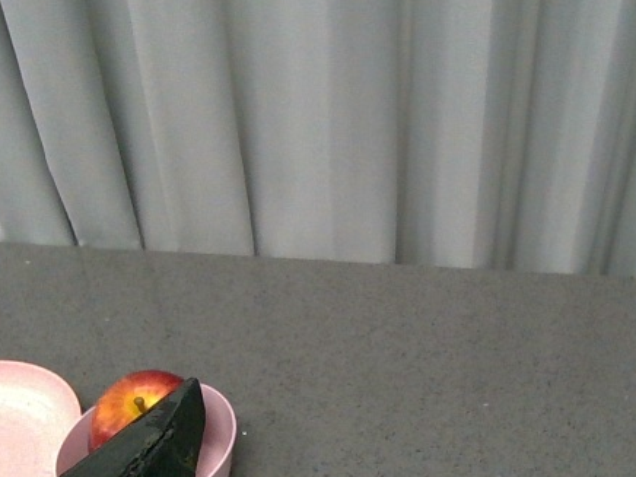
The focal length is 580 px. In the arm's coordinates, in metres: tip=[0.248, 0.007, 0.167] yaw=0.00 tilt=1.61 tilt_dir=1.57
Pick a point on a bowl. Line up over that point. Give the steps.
Bowl: pixel (213, 467)
Where the gripper would land: below the image
Offset right in the image ≈ -0.135 m
Offset up in the image ≈ 0.221 m
Image right, in the arm's axes = (cos(yaw), sin(yaw)) = (cos(0.00), sin(0.00)) = (1.000, 0.000)
Image up, in the arm's axes = (-sin(yaw), cos(yaw)) = (0.000, 1.000)
Move = offset right × image right + offset up × image up = -0.135 × (1.000, 0.000) + 0.221 × (0.000, 1.000) = (-0.135, 0.221) m
Target = tip + move = (0.248, 0.007) + (-0.135, 0.221) = (0.113, 0.228) m
Length of the move = √((-0.135)² + 0.221²) = 0.259 m
Lined up before the move (within 0.02 m)? 0.259 ≥ 0.02, so no
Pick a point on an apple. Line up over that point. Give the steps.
Apple: pixel (139, 391)
Where the gripper would land: below the image
Offset right in the image ≈ -0.172 m
Offset up in the image ≈ 0.218 m
Image right, in the arm's axes = (cos(yaw), sin(yaw)) = (cos(0.00), sin(0.00)) = (1.000, 0.000)
Image up, in the arm's axes = (-sin(yaw), cos(yaw)) = (0.000, 1.000)
Move = offset right × image right + offset up × image up = -0.172 × (1.000, 0.000) + 0.218 × (0.000, 1.000) = (-0.172, 0.218) m
Target = tip + move = (0.248, 0.007) + (-0.172, 0.218) = (0.076, 0.225) m
Length of the move = √((-0.172)² + 0.218²) = 0.278 m
Lined up before the move (within 0.02 m)? 0.278 ≥ 0.02, so no
